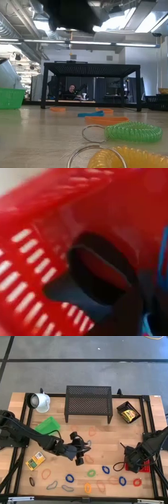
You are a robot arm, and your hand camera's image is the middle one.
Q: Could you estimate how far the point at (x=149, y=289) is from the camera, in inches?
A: 3.9 inches.
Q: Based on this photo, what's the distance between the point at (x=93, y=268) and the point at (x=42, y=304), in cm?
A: 3.7 centimetres.
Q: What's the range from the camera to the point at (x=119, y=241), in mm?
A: 141 millimetres.
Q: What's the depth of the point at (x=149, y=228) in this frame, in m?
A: 0.132 metres.
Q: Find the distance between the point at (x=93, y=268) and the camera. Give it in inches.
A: 5.9 inches.
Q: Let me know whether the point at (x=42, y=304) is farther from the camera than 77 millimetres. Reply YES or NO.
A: YES.
